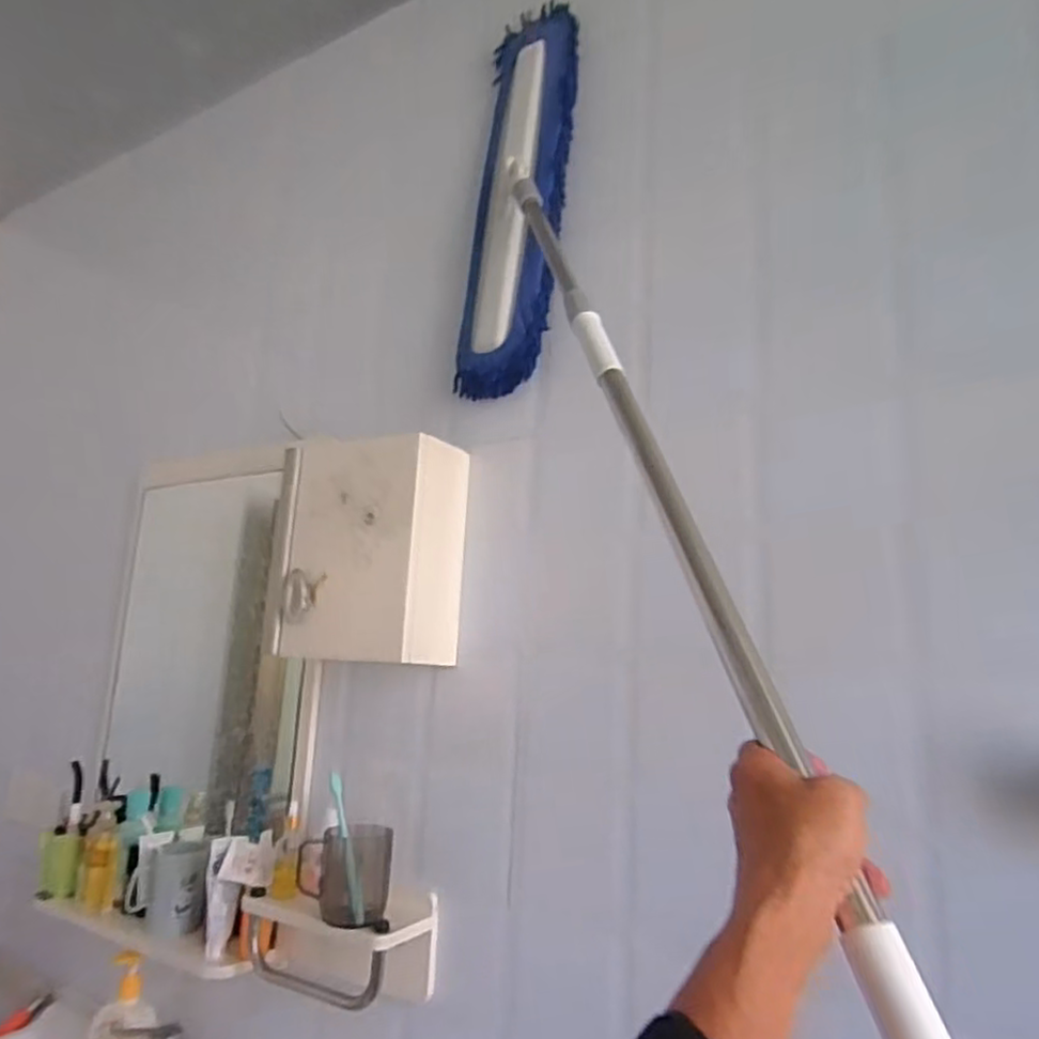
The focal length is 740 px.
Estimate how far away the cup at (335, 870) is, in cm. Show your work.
Opposite edges: (352, 824), (351, 929)
True size: about 13.1 cm
Size in the image = sqrt((352 - 351)^2 + (929 - 824)^2) = 105 px
Depth = focal length * true size / size in the image = 740 * 13.1 / 105 = 92.3 cm
